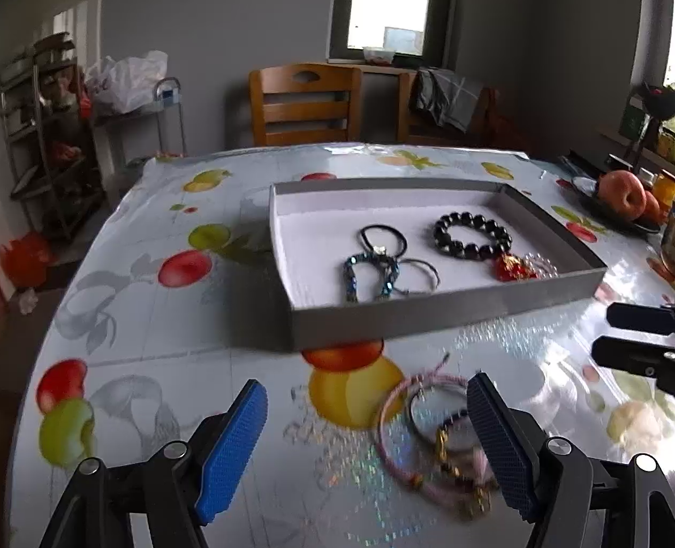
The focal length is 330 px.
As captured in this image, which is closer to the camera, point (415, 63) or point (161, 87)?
point (161, 87)

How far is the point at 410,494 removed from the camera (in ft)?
0.426

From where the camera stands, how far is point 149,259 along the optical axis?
280 millimetres

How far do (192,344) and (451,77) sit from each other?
1259 mm

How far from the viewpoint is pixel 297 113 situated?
3.582ft

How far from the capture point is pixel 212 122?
1.106 meters

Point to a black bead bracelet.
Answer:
[472, 236]

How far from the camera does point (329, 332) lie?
193 mm

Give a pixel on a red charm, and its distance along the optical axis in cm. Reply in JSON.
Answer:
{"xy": [516, 267], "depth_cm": 25.9}

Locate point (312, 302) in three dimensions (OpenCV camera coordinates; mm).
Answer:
(-18, 20, 236)

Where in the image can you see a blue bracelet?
(369, 276)

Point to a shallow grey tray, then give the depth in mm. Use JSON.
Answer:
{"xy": [443, 313], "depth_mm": 207}

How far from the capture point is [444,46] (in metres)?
1.155

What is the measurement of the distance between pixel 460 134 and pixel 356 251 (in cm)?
110.2

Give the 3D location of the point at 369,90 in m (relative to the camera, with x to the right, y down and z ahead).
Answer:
(0.106, -0.717, 1.137)

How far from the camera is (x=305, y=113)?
43.51 inches

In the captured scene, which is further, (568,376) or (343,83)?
(343,83)

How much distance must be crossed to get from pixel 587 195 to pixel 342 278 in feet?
1.582

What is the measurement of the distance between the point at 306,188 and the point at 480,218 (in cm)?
18.9

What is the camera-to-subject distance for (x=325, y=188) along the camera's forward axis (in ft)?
1.105

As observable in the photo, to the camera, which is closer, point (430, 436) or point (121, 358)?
point (430, 436)
